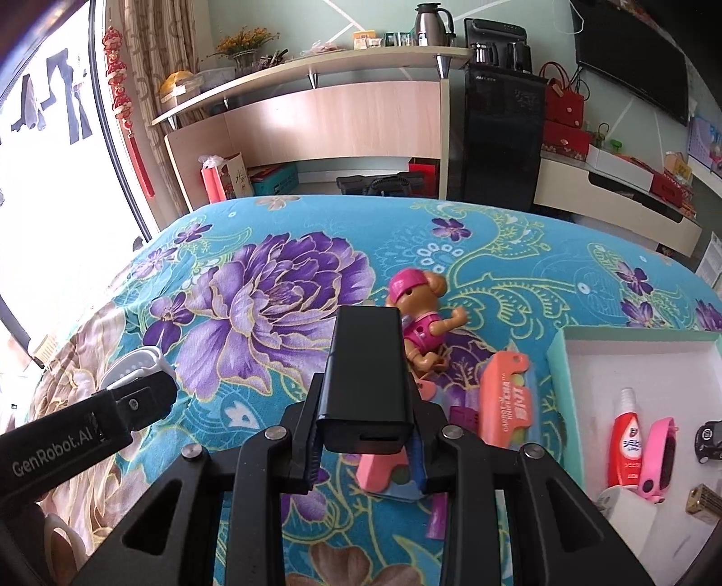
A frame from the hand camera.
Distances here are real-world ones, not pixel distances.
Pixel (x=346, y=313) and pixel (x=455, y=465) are 0.073 m apart.
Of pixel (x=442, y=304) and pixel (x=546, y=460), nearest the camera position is pixel (x=546, y=460).
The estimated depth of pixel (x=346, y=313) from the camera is 0.116 m.
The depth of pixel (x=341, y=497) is 0.123 m.
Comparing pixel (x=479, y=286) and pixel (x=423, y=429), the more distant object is pixel (x=479, y=286).
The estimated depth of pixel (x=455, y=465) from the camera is 0.065 m.
